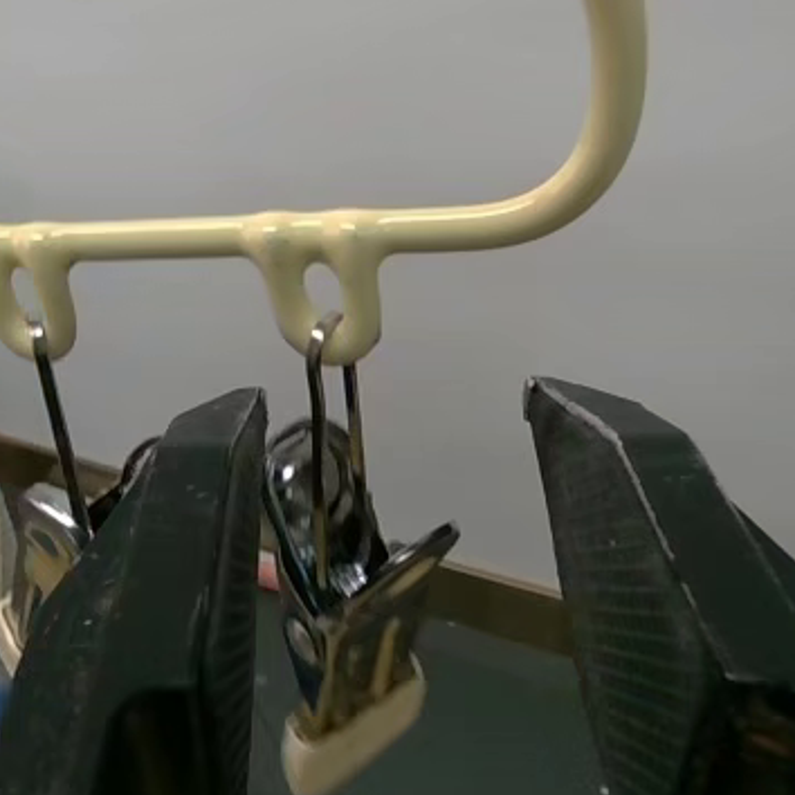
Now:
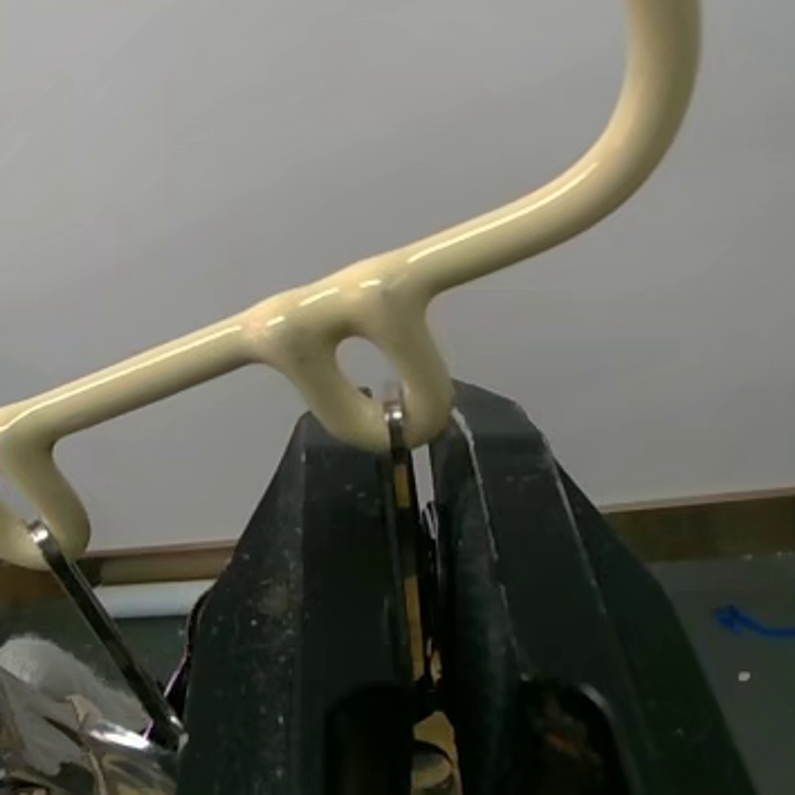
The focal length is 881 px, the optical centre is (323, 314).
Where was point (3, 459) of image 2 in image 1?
[31, 262]
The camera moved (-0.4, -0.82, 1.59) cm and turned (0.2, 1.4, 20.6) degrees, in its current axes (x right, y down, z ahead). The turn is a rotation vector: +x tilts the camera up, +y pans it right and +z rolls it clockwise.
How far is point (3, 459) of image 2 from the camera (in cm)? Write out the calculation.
Same point in image 1: (31, 262)
Lens distortion: small
Without the rotation = (31, 262) rotated by (-0.2, -1.4, -20.6) degrees = (8, 375)
Parallax in y = 375 - 459 = -84 px
Pixels from centre = 375 - 314 = 61 px
Depth = (focal length × move down - pixels from centre × move ahead) / parallax = (881 × (-0.82) - 61 × 1.59) / (-84) = (-722.42 - 96.99) / (-84) = -819.41 / (-84) = 9.8 cm
